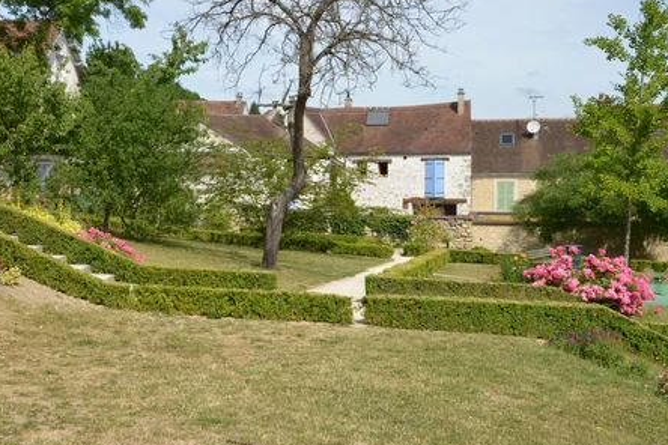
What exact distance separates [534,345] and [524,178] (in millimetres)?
31477

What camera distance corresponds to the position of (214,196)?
31.4m

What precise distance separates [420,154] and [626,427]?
121ft

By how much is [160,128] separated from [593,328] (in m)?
13.9

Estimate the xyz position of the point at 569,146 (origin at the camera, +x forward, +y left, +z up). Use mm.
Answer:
(44031, -13265, 4276)

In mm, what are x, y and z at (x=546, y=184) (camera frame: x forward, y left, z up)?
(36881, -10059, 1809)

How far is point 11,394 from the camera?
7.95 m

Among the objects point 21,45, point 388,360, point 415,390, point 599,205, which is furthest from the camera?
point 599,205

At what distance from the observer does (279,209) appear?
69.6 feet

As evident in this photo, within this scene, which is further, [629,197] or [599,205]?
[599,205]

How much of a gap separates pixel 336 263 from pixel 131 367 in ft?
55.4

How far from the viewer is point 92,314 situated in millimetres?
12716

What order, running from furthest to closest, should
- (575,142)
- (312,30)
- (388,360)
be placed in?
(575,142), (312,30), (388,360)

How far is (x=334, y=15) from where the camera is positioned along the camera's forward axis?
66.1 feet

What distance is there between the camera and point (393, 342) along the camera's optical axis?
12.4 meters

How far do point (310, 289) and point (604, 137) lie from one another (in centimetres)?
1544

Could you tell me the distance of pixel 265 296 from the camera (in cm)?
1395

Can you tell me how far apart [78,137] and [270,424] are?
1459cm

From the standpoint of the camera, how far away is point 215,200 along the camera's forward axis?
3158cm

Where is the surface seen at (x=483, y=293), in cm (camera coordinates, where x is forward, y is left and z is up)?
(1662, -320, -153)

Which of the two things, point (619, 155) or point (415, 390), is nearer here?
point (415, 390)

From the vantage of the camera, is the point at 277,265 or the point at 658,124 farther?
the point at 658,124

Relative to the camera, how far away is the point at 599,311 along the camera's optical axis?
1355 cm
